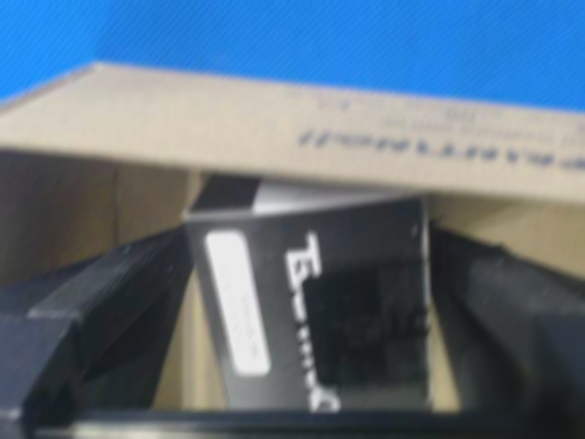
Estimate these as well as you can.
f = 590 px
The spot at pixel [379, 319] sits 4.3 inches from the camera.
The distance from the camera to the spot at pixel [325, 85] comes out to 6.4 inches.
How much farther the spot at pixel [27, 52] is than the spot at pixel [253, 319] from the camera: 1.3 inches.
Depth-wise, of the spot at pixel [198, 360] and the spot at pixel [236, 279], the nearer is the spot at pixel [236, 279].
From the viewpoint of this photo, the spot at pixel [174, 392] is 8.3 inches away.
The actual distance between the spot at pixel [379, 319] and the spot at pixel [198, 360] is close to 4.3 inches.
